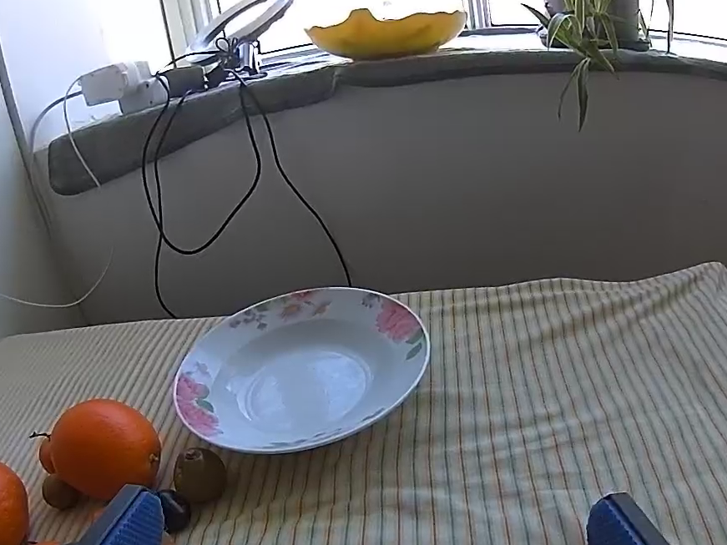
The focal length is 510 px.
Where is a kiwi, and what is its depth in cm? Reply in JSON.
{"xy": [199, 474], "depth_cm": 28.3}
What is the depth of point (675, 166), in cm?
52.5
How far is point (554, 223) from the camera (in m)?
0.587
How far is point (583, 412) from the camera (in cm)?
30.5
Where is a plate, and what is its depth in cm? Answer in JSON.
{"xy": [300, 368], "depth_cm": 37.8}
